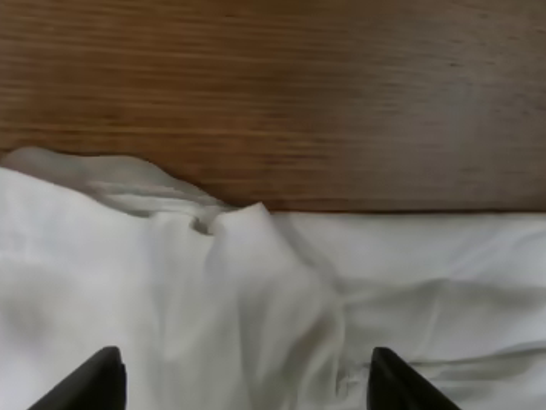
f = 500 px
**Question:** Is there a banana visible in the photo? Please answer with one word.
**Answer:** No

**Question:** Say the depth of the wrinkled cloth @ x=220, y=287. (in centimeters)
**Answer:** 17.0 cm

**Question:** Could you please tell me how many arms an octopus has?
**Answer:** An octopus has eight arms.

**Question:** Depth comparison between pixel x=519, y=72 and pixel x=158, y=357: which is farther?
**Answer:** pixel x=519, y=72

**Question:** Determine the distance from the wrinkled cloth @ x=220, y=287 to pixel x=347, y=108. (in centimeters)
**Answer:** 7.6 cm

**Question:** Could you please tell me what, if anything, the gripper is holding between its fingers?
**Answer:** The gripper doesn't appear to be holding anything, as its two dark fingers are apart with nothing visibly gripped between them.

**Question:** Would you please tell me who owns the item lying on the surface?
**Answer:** I'm sorry, but I can't tell from the photo who owns it.

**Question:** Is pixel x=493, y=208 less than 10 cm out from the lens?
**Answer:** no

